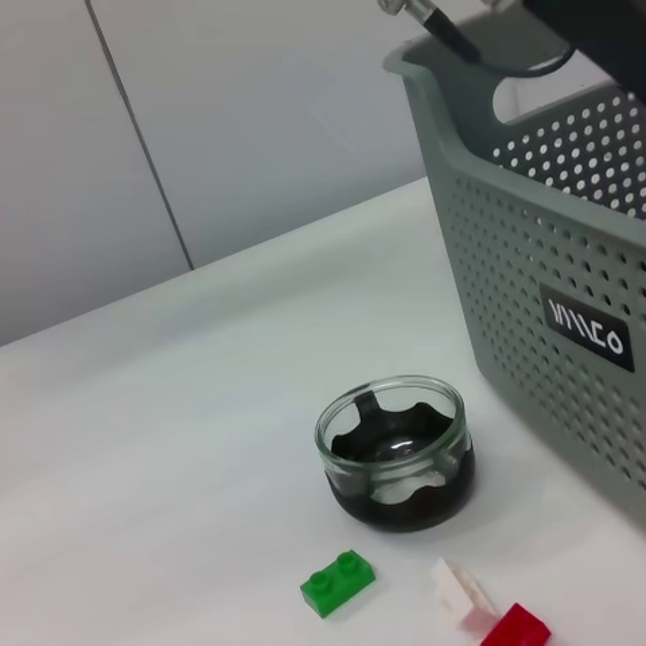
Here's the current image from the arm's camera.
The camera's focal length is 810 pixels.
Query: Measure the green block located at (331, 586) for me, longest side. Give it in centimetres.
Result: 3.1cm
